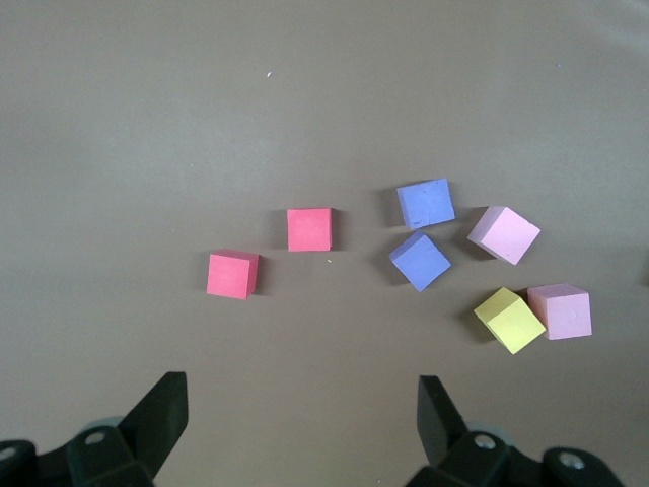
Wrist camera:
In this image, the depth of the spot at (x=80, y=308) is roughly 64.8 cm.
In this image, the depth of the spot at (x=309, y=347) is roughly 64.0 cm.
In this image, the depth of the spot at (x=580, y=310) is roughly 55.3 cm.
